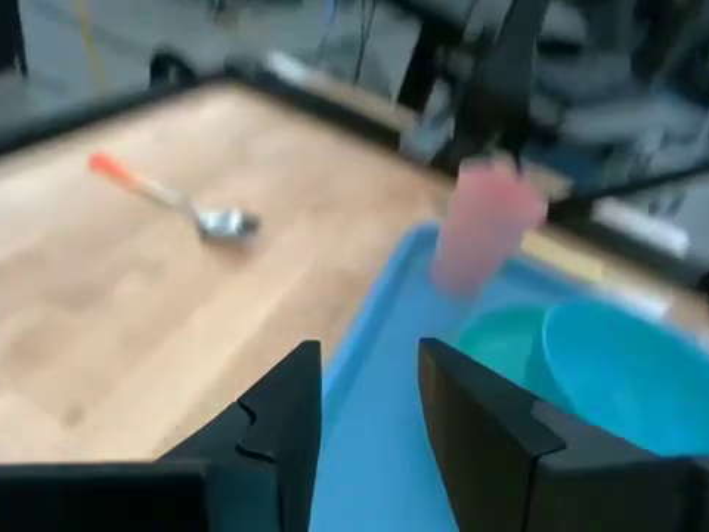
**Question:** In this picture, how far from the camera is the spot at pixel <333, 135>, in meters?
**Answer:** That's 0.711 m.

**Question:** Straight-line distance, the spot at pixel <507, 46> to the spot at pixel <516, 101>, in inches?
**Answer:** Somewhere around 2.5 in.

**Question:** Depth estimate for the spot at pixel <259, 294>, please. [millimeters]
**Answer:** Looks like 411 mm.

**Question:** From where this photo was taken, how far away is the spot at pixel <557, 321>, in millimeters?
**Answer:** It's about 373 mm away.

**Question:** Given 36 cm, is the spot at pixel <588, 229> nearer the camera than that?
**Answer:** Nope

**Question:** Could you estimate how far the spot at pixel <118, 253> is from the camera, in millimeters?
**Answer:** 396 mm or so.

